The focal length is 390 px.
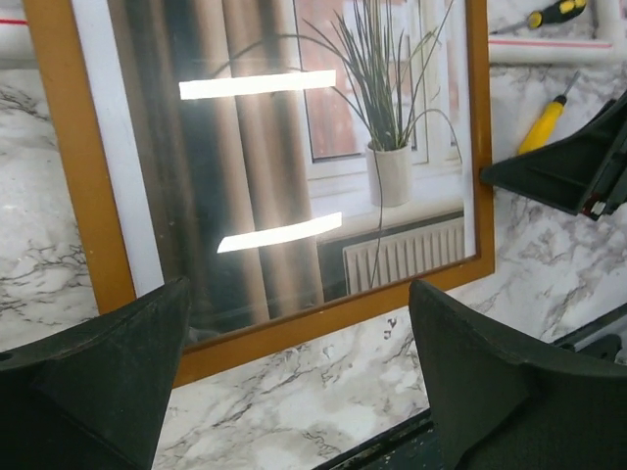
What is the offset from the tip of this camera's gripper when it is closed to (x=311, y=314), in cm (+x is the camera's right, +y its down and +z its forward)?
(0.2, 3.7, 13.6)

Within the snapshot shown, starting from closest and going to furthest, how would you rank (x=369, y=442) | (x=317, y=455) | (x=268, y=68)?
(x=268, y=68) → (x=317, y=455) → (x=369, y=442)

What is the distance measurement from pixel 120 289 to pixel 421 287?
0.565ft

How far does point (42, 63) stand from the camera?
19.1cm

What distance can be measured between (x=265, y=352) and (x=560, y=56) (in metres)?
0.445

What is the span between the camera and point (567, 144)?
0.300 meters

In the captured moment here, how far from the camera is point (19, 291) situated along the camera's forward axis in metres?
0.220

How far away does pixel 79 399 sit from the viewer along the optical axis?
79 mm

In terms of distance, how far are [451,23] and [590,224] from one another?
0.333 metres

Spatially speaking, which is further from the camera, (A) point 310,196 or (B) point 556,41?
(B) point 556,41

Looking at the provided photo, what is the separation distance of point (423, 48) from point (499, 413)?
0.302 m

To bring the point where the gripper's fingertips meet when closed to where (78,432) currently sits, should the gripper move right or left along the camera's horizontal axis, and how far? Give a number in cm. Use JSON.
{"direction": "left", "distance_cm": 4.3}

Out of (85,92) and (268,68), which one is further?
(268,68)

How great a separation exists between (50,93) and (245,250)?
0.136 meters

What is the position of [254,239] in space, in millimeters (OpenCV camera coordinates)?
(-42, 0, 261)

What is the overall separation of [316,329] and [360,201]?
0.340 feet

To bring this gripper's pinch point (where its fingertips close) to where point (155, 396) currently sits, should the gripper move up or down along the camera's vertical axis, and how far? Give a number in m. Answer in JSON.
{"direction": "down", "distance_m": 0.029}

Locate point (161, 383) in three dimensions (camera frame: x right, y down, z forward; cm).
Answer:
(-4.9, 4.5, 12.0)

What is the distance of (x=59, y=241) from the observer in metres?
0.229

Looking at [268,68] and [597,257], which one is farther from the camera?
[597,257]

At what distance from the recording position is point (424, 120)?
31.9 centimetres

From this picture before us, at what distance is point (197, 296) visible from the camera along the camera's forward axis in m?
0.246

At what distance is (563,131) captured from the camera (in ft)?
1.517

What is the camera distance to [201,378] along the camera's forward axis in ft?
0.827

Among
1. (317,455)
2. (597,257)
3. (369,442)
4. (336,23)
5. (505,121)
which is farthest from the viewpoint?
(597,257)

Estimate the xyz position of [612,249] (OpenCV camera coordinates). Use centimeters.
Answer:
(39.9, 1.3, 51.2)

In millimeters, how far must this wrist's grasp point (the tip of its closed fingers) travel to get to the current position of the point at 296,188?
134
